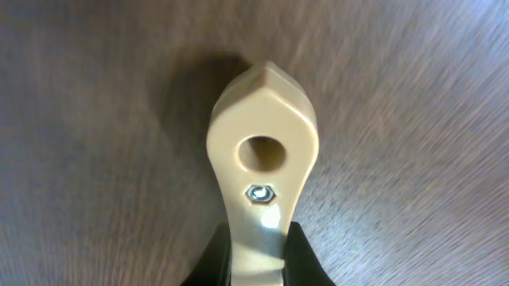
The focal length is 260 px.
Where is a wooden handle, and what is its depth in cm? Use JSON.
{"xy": [266, 153], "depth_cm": 6.6}
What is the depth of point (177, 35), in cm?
7.2
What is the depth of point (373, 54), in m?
0.071
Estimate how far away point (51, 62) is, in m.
0.079
